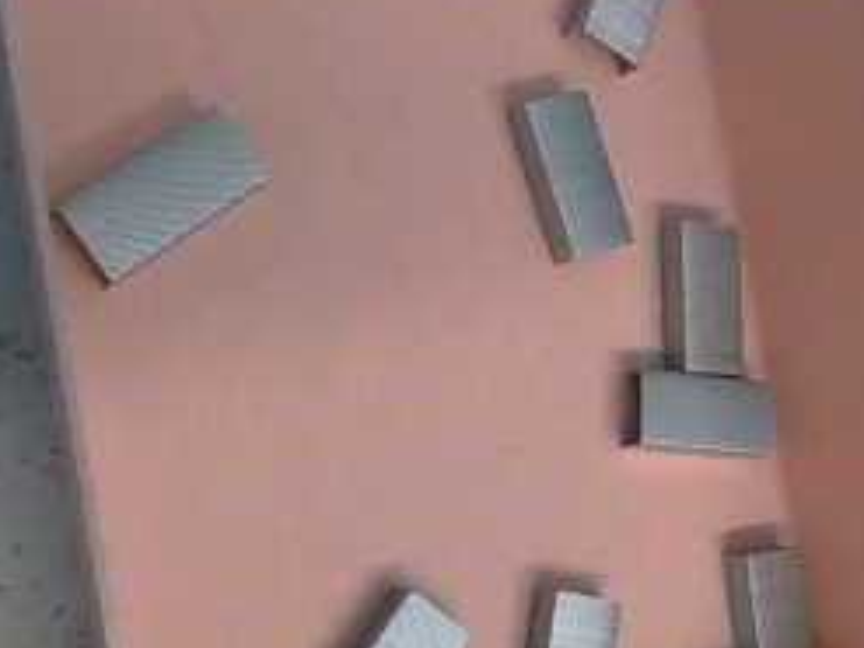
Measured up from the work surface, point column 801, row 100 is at 0.021 metres.
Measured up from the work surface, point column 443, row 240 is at 0.000 metres.
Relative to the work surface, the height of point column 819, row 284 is 0.018 metres.
